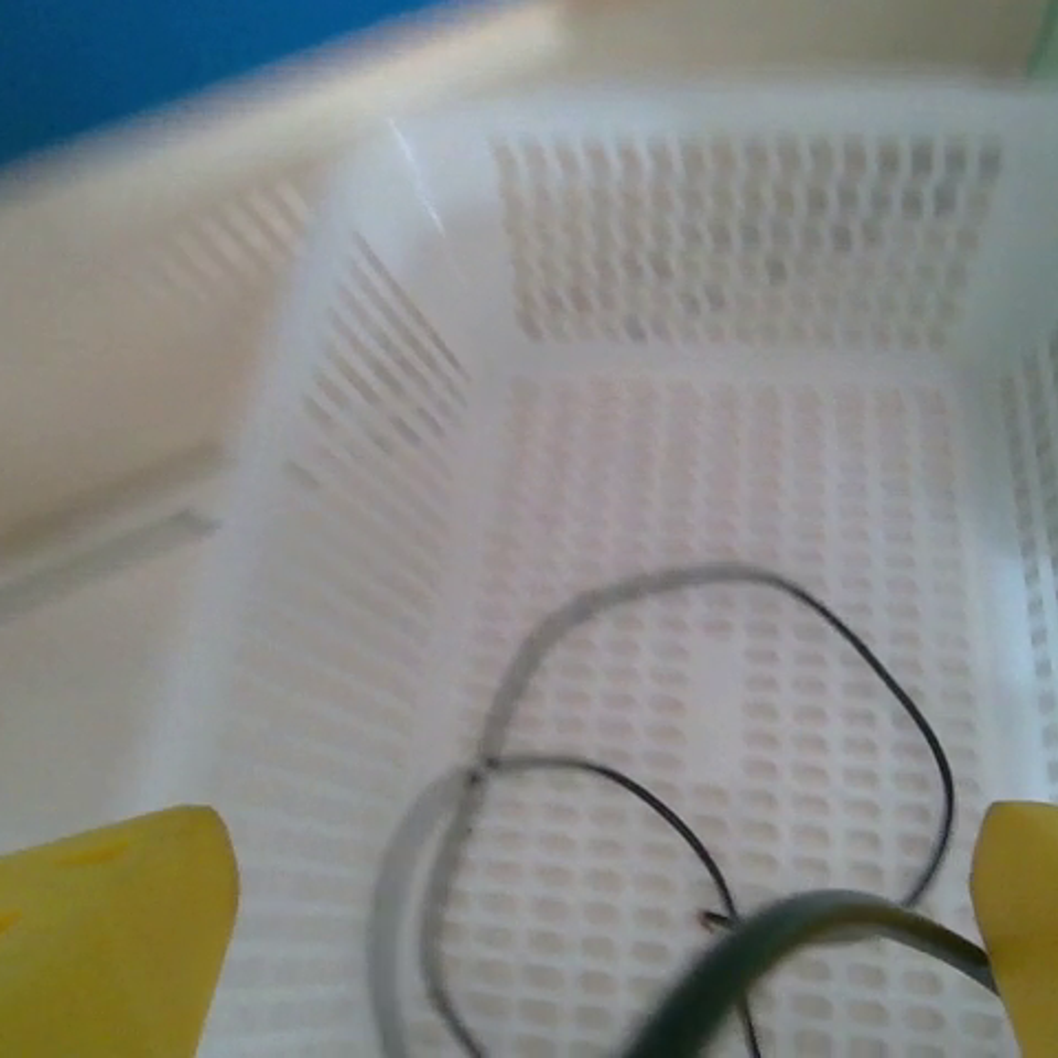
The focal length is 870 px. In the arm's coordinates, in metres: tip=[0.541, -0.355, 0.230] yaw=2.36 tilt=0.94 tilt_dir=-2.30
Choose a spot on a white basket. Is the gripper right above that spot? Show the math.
White basket: at (907, 347)
Where the gripper would land: (646, 936)
Offset right in the image ≈ 0.106 m
Offset up in the image ≈ 0.201 m
Image right, in the arm's axes = (cos(yaw), sin(yaw)) = (cos(2.36), sin(2.36)) = (-0.710, 0.704)
Image up, in the arm's axes = (-sin(yaw), cos(yaw)) = (-0.704, -0.710)
Move = offset right × image right + offset up × image up = 0.106 × (-0.710, 0.704) + 0.201 × (-0.704, -0.710) = (-0.217, -0.068) m
Target = tip + move = (0.541, -0.355) + (-0.217, -0.068) = (0.324, -0.423) m
Distance to move = √((-0.217)² + (-0.068)²) = 0.227 m
Lined up (within 0.02 m)? 0.227 ≥ 0.02, so no
